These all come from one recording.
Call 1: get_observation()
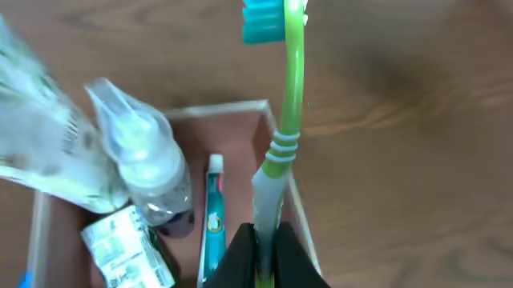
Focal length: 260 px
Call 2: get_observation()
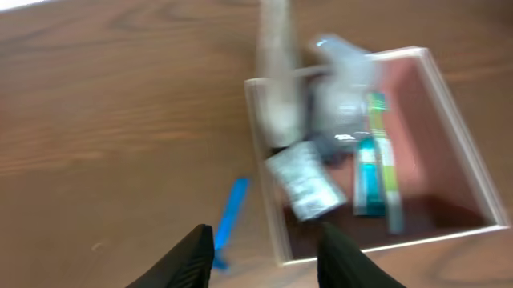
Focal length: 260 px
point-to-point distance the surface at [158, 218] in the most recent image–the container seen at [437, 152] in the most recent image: 34.4cm
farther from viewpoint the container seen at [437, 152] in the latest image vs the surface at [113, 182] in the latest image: the surface at [113, 182] in the latest image
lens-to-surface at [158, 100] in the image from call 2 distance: 40.3cm
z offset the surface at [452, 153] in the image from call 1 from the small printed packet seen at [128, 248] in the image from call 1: 15.5cm
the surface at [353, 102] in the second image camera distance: 21.6cm
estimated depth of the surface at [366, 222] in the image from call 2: 31.0cm
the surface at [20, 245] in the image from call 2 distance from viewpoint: 35.3cm
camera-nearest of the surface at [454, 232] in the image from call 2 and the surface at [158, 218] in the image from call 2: the surface at [454, 232] in the image from call 2
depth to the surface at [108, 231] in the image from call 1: 23.4cm
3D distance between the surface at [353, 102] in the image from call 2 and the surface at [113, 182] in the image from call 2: 33.4cm
